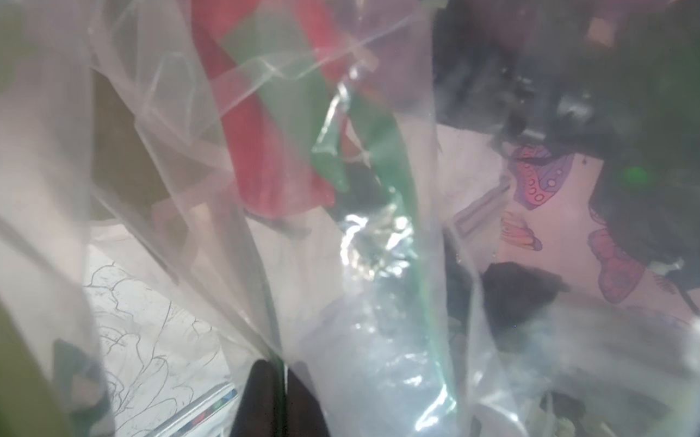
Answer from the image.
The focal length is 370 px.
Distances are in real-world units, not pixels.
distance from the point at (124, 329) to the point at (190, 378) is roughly 7.0 cm
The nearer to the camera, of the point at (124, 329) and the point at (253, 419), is the point at (253, 419).
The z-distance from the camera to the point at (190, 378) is 26.2 cm.
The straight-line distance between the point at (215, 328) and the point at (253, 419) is 19.9 cm.
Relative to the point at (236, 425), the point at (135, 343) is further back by 14.6 cm.
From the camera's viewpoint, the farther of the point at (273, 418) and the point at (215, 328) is the point at (215, 328).
